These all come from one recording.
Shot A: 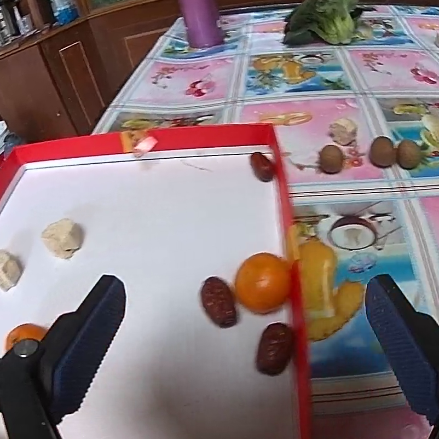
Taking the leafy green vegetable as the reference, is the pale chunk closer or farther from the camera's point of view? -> closer
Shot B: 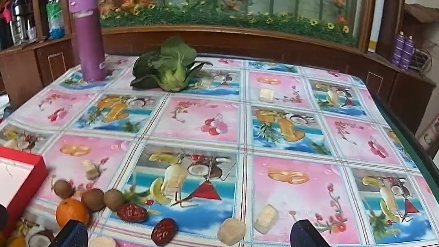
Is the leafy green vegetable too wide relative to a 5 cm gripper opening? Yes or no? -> yes
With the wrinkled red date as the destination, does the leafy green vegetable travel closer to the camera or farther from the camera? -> closer
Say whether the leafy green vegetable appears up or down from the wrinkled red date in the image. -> up
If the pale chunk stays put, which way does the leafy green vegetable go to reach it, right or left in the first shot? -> left
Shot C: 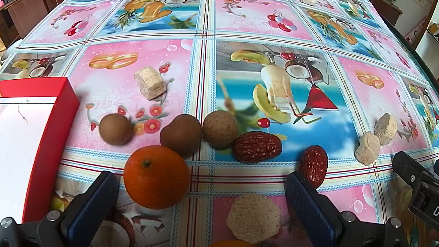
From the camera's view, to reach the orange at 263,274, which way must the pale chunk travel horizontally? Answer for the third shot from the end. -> right
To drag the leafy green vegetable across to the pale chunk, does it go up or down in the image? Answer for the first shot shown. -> down
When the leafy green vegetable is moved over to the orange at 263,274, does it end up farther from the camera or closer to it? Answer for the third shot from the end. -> closer
